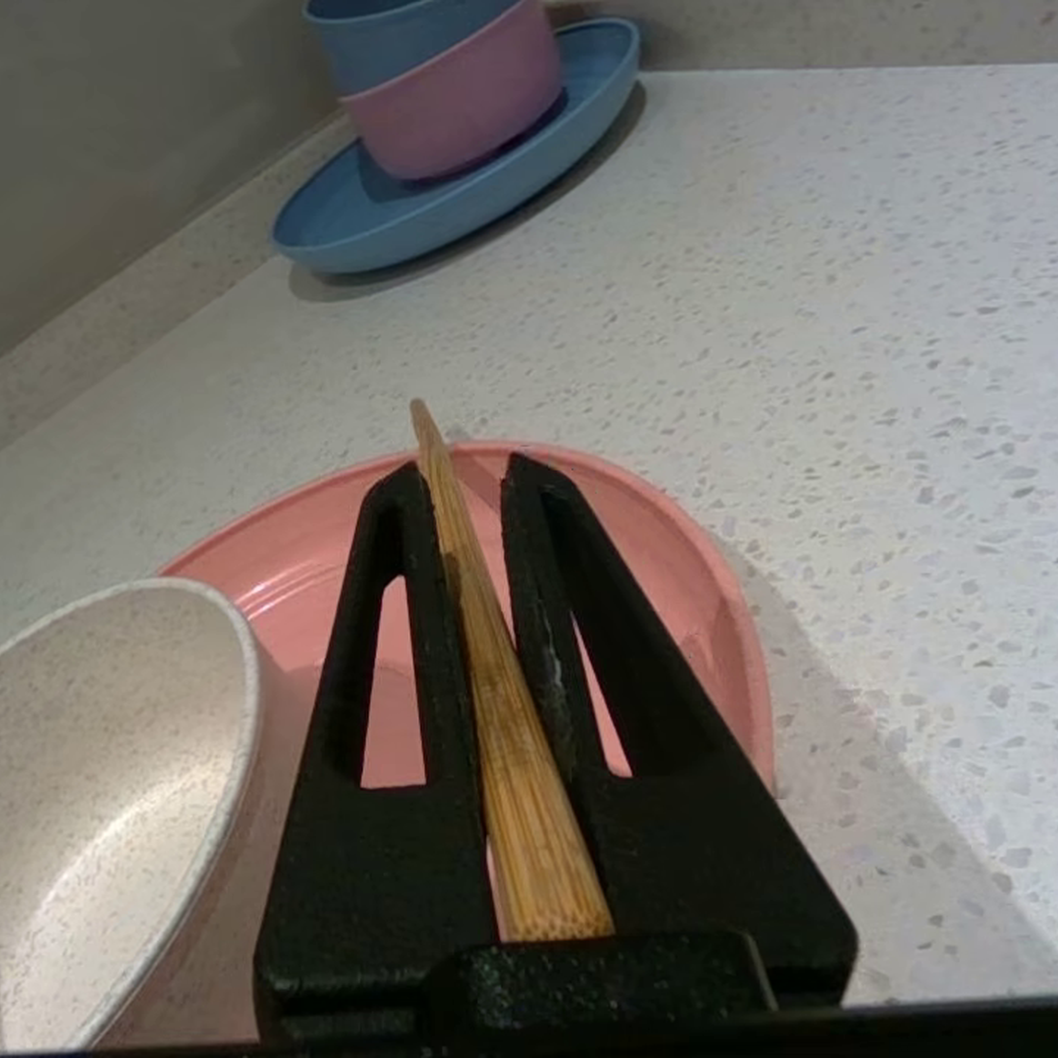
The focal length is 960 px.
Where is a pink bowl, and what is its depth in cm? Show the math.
Pixel: (437, 115)
Endpoints: (369, 151), (557, 48)
Size in pixels = sqrt((557 - 369)^2 + (151 - 48)^2) = 214 px
Real size ≈ 9.2 cm
Depth = focal length * real size / size in pixels = 960 * 9.2 / 214 = 41.3 cm
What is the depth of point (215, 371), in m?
0.450
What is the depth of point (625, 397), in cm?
26.0
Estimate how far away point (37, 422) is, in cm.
53.1
